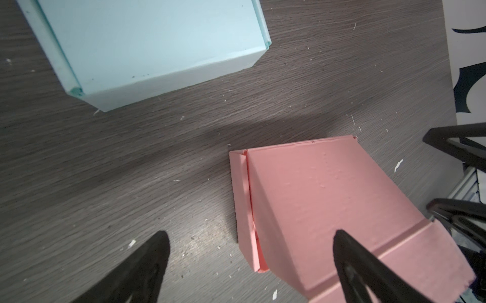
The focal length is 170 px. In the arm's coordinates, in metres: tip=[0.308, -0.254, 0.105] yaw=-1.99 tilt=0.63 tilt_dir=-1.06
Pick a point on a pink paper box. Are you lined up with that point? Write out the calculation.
Pink paper box: at (309, 188)
Going straight down, the gripper lands at: (211, 198)
Gap right in the picture ≈ 0.065 m
Gap up in the picture ≈ 0.018 m
Picture right, in the arm's axes = (cos(yaw), sin(yaw)) = (cos(-1.99), sin(-1.99)) = (-0.407, -0.913)
Picture up, in the arm's axes = (-sin(yaw), cos(yaw)) = (0.913, -0.407)
Move = gap right * picture right + gap up * picture up = 0.065 * (-0.407, -0.913) + 0.018 * (0.913, -0.407) = (-0.010, -0.067) m
Goal = tip + move = (0.308, -0.254) + (-0.010, -0.067) = (0.298, -0.321) m
Distance to move = sqrt((-0.010)^2 + (-0.067)^2) = 0.068 m
Lined up (within 0.02 m)? 0.068 >= 0.02, so no
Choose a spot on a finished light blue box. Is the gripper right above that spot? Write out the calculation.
Finished light blue box: at (127, 51)
Going straight down, the gripper lands at: (211, 198)
Gap right in the picture ≈ -0.066 m
Gap up in the picture ≈ 0.109 m
Picture right, in the arm's axes = (cos(yaw), sin(yaw)) = (cos(-1.99), sin(-1.99)) = (-0.407, -0.913)
Picture up, in the arm's axes = (-sin(yaw), cos(yaw)) = (0.913, -0.407)
Move = gap right * picture right + gap up * picture up = -0.066 * (-0.407, -0.913) + 0.109 * (0.913, -0.407) = (0.126, 0.016) m
Goal = tip + move = (0.308, -0.254) + (0.126, 0.016) = (0.434, -0.238) m
Distance to move = sqrt(0.126^2 + 0.016^2) = 0.127 m
Lined up (within 0.02 m)? 0.127 >= 0.02, so no
